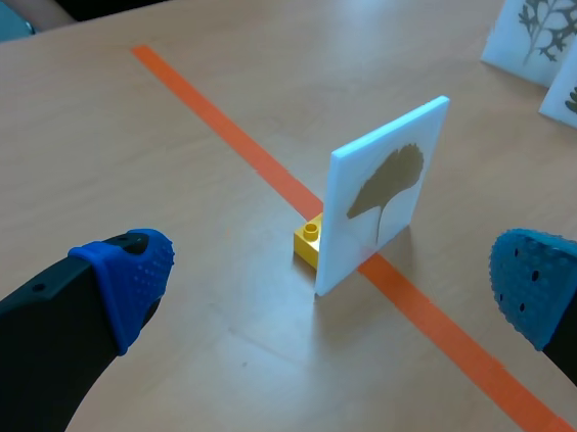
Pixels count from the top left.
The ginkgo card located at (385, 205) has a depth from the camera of 0.231 m.
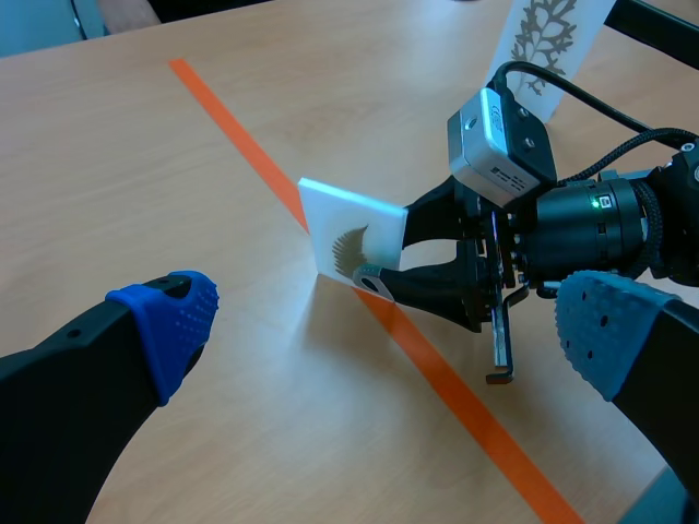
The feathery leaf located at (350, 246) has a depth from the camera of 0.279 m.
